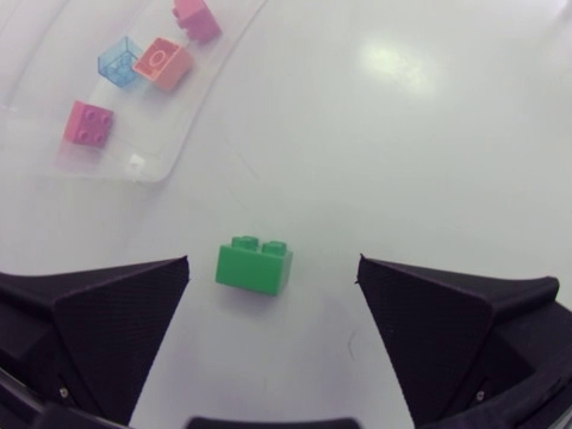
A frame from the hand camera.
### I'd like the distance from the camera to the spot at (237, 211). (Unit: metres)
0.161 metres.

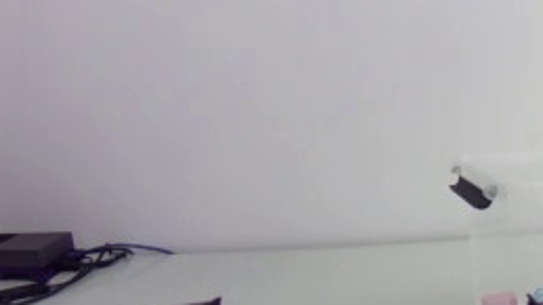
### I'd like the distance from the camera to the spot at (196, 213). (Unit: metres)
0.831 metres.

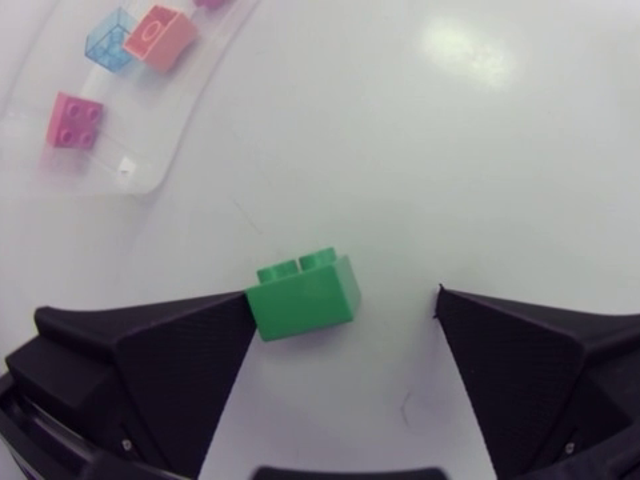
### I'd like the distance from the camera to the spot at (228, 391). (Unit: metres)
0.085 metres.

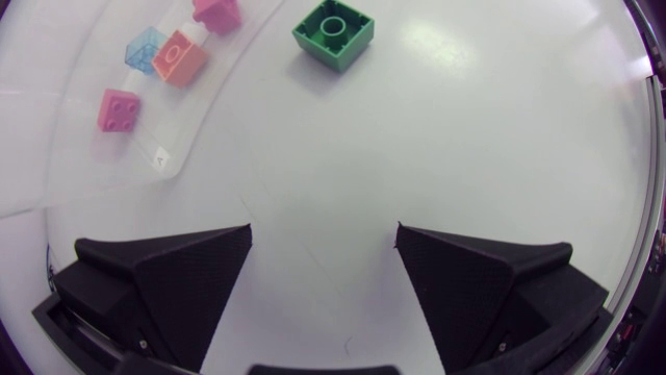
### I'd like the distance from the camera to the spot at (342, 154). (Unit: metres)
0.128 metres.

